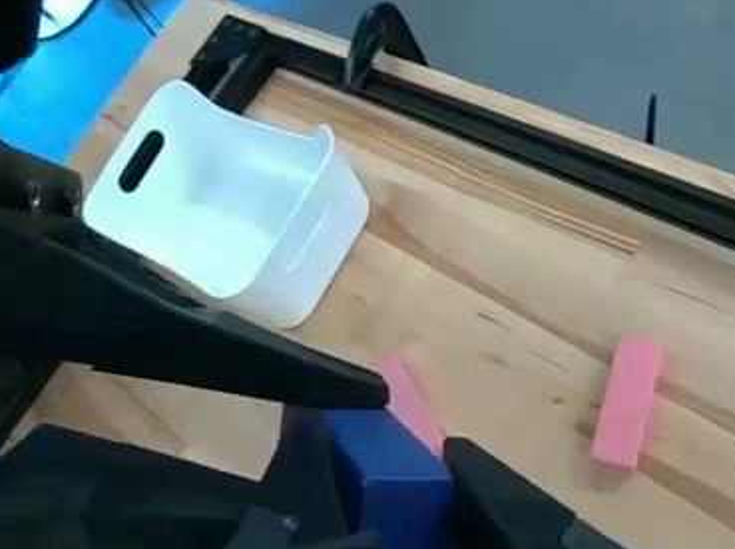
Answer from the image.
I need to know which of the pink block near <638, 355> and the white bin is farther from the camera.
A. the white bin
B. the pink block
A

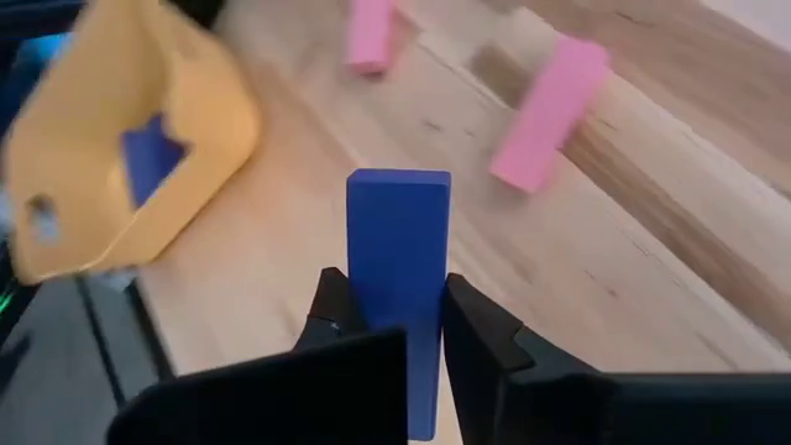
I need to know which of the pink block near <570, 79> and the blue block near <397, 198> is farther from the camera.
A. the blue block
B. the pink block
B

